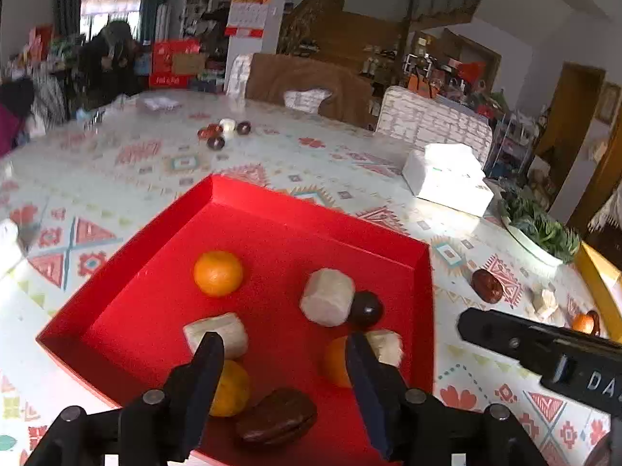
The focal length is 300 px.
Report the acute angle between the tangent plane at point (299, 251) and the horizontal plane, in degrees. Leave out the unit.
1

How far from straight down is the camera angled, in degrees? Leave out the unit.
54

